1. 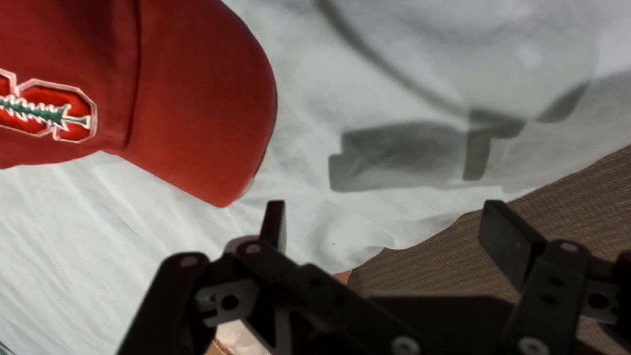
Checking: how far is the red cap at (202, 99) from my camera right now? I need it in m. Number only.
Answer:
0.198
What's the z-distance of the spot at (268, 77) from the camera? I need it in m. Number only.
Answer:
0.194
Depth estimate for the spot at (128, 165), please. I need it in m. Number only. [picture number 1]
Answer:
0.289
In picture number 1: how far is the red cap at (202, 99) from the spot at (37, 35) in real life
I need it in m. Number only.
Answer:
0.080
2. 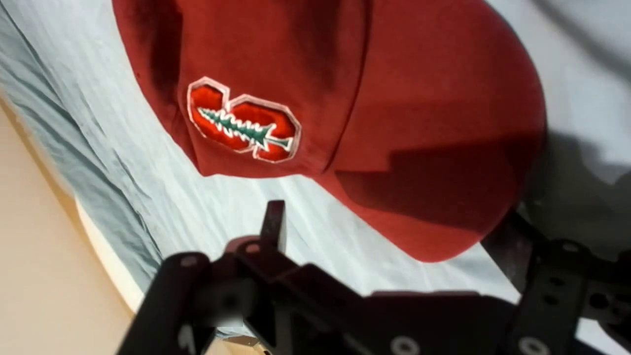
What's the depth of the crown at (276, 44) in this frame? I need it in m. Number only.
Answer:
0.147
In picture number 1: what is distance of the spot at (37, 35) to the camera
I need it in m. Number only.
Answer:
0.174
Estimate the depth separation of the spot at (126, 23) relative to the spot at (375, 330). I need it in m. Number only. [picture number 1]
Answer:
0.107
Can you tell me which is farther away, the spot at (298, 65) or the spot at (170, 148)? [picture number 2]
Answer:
spot at (170, 148)
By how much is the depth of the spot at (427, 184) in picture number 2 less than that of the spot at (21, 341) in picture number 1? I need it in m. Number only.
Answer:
0.601
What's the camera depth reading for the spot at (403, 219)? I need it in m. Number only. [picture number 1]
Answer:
0.214
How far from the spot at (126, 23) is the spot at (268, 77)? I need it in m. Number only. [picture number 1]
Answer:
0.074
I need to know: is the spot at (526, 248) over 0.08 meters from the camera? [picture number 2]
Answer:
yes
